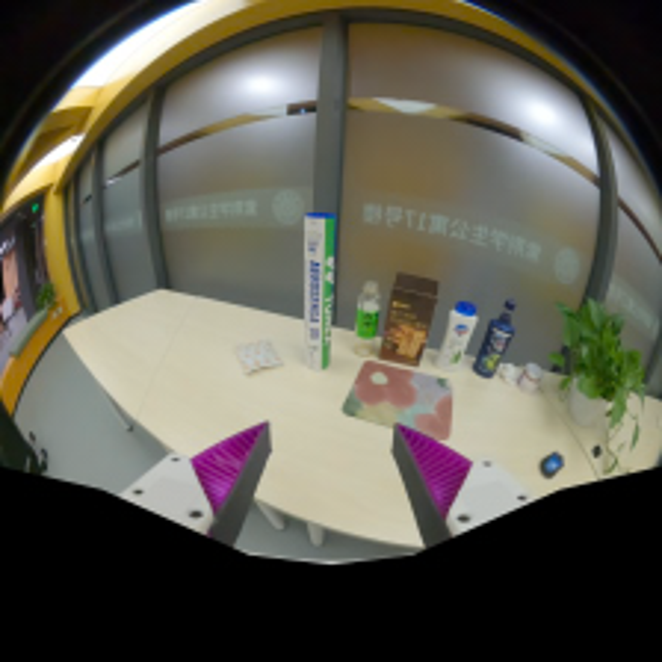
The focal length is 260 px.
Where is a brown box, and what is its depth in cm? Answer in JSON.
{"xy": [409, 317], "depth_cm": 62.9}
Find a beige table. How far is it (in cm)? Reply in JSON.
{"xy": [178, 370], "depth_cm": 63.6}
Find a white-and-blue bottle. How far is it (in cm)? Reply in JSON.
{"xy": [459, 332], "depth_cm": 61.6}
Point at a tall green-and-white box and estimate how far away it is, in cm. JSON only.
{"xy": [317, 267], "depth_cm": 52.7}
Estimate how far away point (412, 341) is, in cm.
66.0
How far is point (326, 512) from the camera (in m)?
0.357
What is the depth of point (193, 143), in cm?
74.8
